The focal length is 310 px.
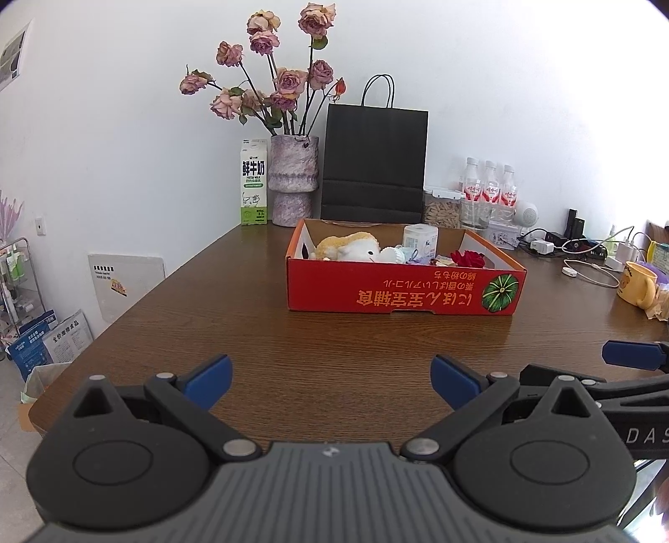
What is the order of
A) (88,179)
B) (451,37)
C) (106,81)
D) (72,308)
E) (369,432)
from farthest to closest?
(72,308)
(88,179)
(106,81)
(451,37)
(369,432)

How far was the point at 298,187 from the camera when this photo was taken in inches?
29.67

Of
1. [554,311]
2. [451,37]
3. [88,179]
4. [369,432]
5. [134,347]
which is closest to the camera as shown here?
[369,432]

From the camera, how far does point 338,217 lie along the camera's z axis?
776 millimetres

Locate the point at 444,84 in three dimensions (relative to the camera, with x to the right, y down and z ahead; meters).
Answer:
(0.316, -0.551, 0.713)

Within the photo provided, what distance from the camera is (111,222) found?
3.117 ft

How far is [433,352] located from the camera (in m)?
0.321

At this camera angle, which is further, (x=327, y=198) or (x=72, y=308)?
(x=72, y=308)

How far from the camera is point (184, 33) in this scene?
686 mm

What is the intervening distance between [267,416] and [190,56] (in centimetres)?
102.8

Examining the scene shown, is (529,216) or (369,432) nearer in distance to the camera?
(369,432)

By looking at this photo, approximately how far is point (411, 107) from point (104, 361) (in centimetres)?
88.1

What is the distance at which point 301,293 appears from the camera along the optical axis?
37.9 cm

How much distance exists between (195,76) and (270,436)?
29.95 inches

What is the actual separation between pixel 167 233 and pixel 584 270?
1.275 m

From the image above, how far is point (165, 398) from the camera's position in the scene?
0.248 feet

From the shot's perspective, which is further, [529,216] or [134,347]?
[529,216]

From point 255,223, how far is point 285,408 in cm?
65.3

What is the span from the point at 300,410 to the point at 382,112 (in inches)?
27.37

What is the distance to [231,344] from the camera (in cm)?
32.0

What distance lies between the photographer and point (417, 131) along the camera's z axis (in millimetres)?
679

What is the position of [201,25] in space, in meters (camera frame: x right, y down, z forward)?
(-0.414, -0.806, 0.677)

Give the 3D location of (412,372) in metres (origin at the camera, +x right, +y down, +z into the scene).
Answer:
(0.079, 0.091, 0.289)
